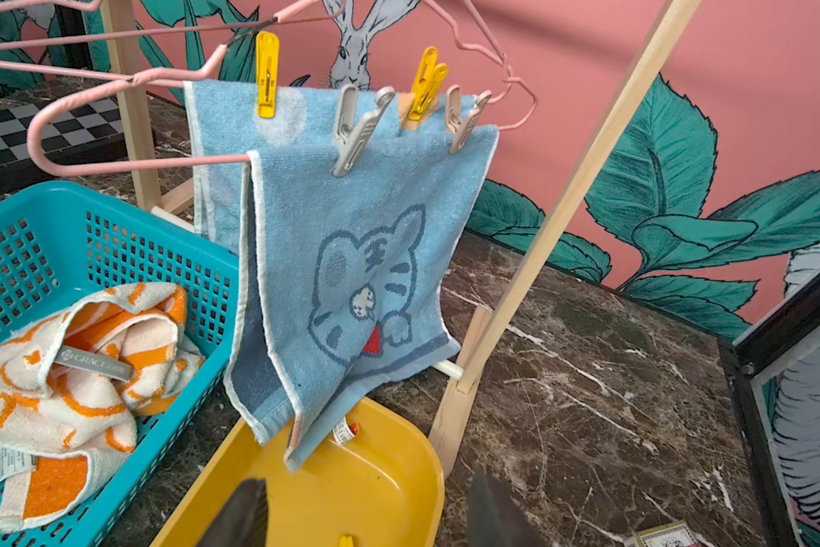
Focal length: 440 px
Q1. Suppose the clothespin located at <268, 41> was the goal and the gripper had been traveling to the left as the camera sees it. Has it stopped short or overshot? Answer in JSON.
A1. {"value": "stopped short"}

Q2. If the clothespin were pushed straight toward the white tag located at <4, 462>, which way would it move from the camera's view, right or left? Answer in JSON.
A2. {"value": "left"}

Q3. Measuring distance in pixels from the image's bottom edge, which of the white tag located at <4, 462> or the clothespin is closer? Answer in JSON.
A3. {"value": "the white tag"}

Q4. Which side of the white tag located at <4, 462> would you tap to send it toward the middle of the picture, left or right? Answer in JSON.
A4. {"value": "left"}

